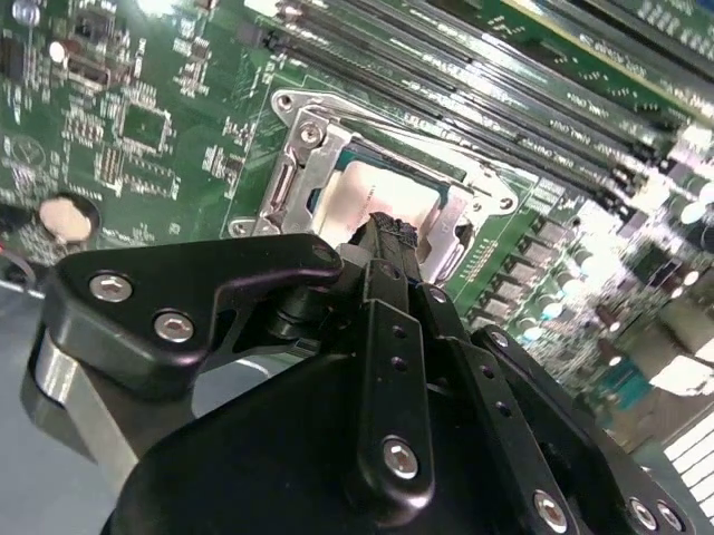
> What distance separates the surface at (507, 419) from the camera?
8.1 centimetres
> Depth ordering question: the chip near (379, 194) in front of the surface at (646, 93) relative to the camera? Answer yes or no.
no
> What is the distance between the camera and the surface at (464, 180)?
17.1 centimetres
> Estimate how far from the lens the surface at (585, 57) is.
12.4 centimetres
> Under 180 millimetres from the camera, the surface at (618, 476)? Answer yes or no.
yes
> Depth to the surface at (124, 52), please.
15.0 centimetres
